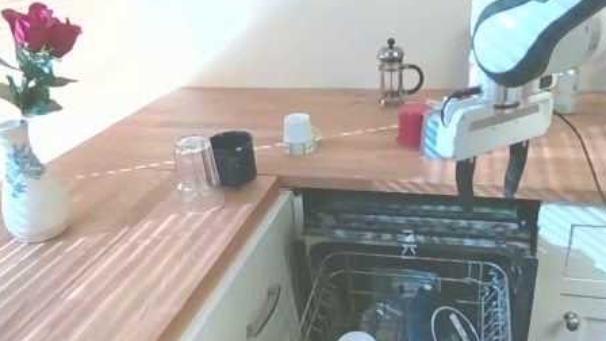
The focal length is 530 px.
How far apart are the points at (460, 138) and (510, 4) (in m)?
0.21
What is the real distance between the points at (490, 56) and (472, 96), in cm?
14.4
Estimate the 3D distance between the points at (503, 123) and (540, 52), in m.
0.21
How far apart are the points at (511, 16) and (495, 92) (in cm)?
16.4
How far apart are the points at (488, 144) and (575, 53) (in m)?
0.19
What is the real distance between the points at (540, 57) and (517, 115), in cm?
21.8
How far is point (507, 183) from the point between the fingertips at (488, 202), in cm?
4.5
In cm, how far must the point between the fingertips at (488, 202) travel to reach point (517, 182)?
5.4
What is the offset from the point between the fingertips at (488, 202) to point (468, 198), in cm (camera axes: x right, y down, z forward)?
-4.3, -0.9, -3.8
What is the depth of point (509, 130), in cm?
77.6
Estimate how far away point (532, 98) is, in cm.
76.2
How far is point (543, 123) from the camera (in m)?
0.81
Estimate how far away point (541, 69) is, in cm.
59.2
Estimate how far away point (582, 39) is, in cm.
60.9
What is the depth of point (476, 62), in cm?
62.5
